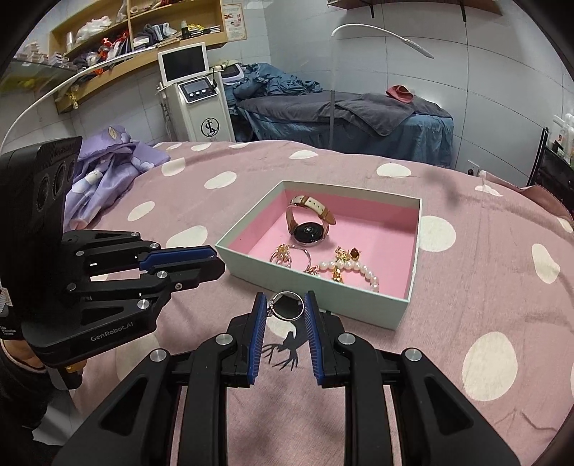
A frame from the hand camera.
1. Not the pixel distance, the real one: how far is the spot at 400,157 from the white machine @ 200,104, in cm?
It's about 122.2 cm.
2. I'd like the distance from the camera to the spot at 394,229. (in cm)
26.1 cm or so.
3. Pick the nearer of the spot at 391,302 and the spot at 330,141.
The nearer one is the spot at 391,302.
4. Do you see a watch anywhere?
yes
